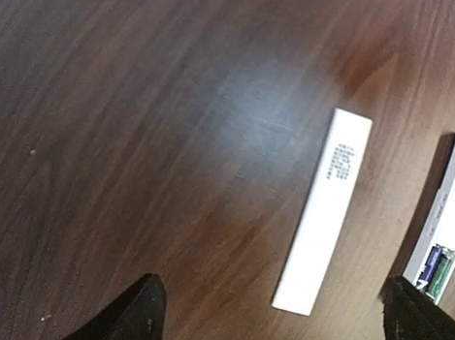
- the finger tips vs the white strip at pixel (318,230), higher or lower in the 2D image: lower
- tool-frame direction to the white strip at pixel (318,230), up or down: down
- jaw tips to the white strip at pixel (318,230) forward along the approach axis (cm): 10.9
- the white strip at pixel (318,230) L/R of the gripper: right
